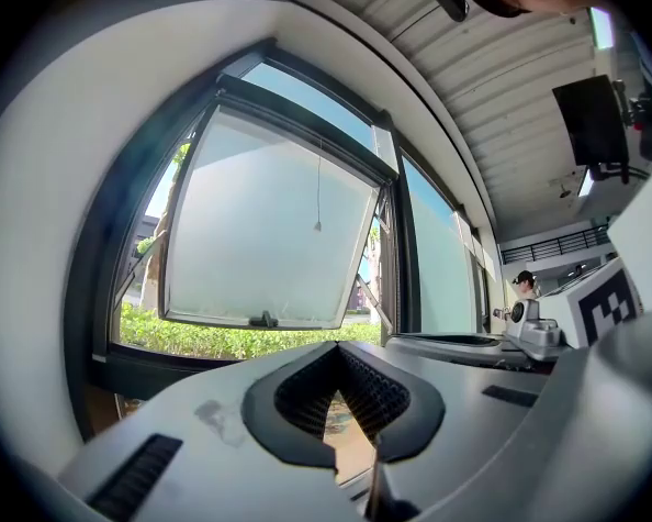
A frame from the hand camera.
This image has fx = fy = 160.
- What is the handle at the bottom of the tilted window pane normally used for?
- It is used for opening, closing and latching the window.
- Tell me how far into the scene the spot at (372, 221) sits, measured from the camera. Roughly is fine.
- 790 millimeters
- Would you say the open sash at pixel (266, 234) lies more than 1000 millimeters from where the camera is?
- nope
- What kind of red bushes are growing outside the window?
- The bushes are green, not red
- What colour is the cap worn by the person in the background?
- Black
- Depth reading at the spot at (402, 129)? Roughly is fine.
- 1049 millimeters
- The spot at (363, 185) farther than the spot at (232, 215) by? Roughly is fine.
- 239 millimeters
